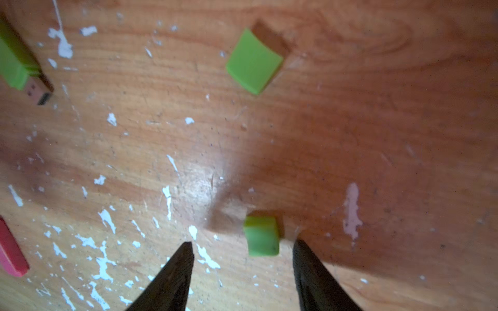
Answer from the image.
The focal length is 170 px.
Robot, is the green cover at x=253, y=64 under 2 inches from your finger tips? No.
